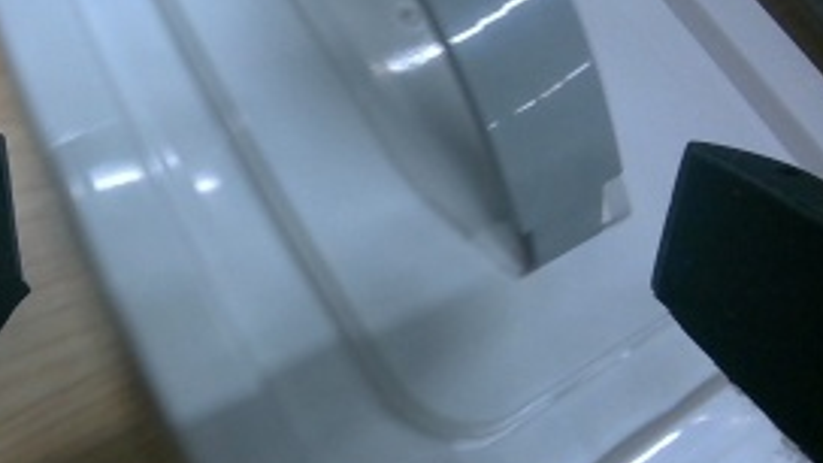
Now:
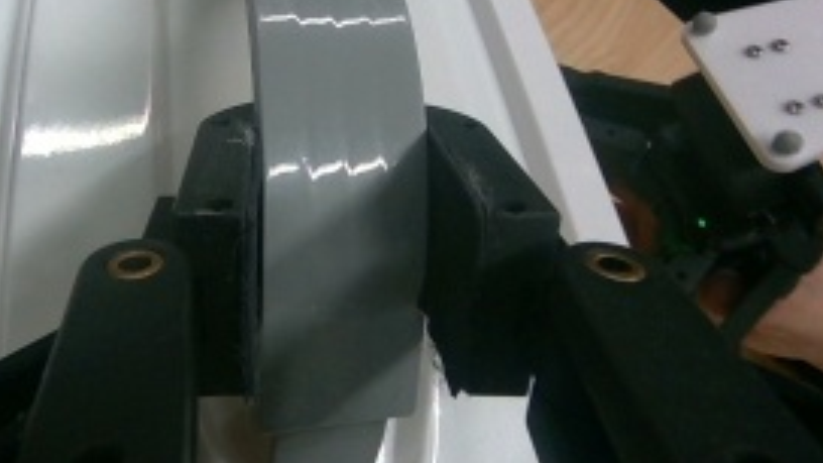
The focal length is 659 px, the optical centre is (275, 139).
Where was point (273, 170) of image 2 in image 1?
moved
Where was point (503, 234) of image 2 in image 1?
moved
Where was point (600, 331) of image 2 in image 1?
on the gripper
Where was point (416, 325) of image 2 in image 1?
moved
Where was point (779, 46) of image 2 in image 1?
out of view
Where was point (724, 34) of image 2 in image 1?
out of view
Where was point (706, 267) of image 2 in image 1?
out of view
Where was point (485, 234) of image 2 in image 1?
moved
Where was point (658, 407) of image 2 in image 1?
on the gripper
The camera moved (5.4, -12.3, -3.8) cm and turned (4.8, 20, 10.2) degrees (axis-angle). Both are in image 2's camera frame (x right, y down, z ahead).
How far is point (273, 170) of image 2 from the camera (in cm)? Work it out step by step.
Match in image 1: it moved, so can't triangulate
Depth ≈ 9.1 cm
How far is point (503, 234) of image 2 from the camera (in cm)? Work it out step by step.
Match in image 1: it moved, so can't triangulate
Depth ≈ 7.8 cm
